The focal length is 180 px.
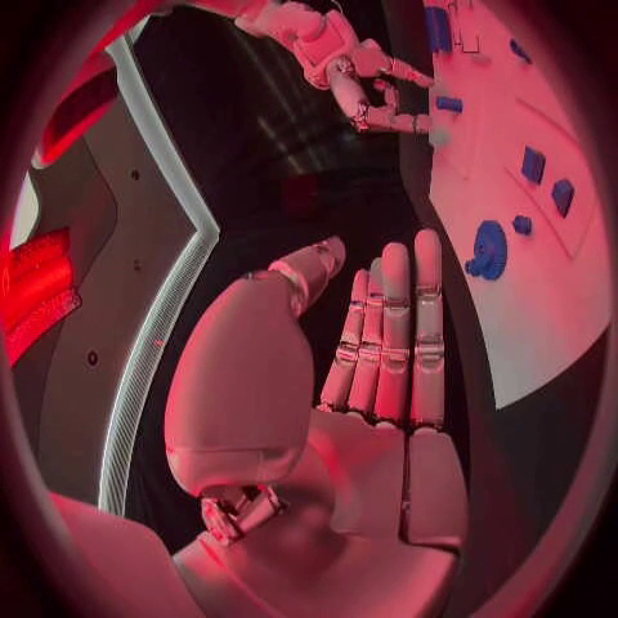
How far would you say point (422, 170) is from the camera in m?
0.33

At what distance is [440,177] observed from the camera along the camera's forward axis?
0.25 m

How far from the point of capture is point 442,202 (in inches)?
10.55

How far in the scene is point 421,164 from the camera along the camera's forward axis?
12.99 inches

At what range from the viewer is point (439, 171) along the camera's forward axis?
0.812 ft

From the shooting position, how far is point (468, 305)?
0.717 ft

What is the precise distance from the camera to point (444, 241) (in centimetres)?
29.0

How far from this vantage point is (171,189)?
1074mm

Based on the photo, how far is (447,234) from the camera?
0.27 m
